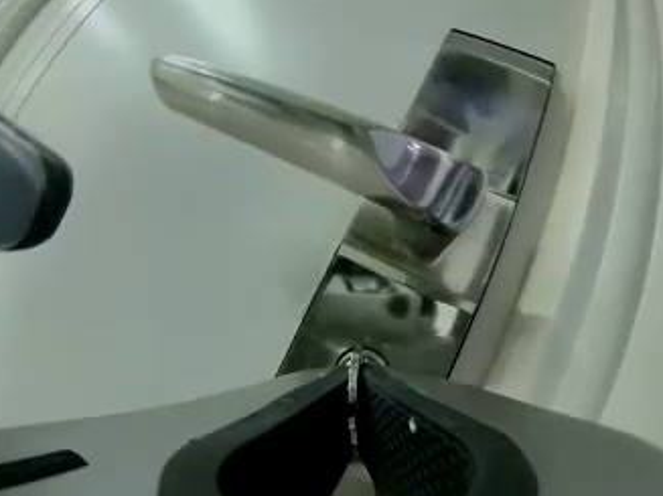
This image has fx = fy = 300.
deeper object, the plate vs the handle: The plate
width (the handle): 0.02m
